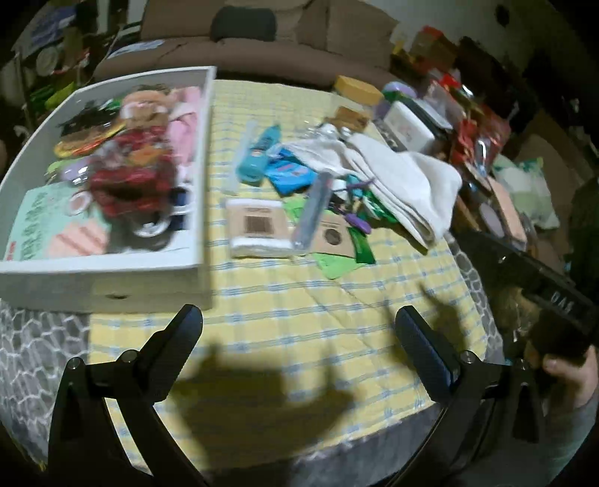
### What is the Euclidean distance between the white towel near (404, 180) and the table near (300, 318)?
~292 millimeters.

### What is the Euclidean distance between the teal bottle near (258, 157) and the brown label near (258, 229)?
~114 millimeters.

### What is the Euclidean distance between the spot at (367, 278) and the blue packet near (290, 172)?
~183 millimeters.

### What is the Euclidean distance between the grey pen-like tube near (313, 210) and the spot at (353, 268)?
~90 millimeters.

### What is the Euclidean distance between the spot at (315, 419) and the white tray near (202, 157)?
~266 millimeters.

### What is the Euclidean distance between the spot at (440, 319) and the spot at (294, 176)?
~298 millimeters.

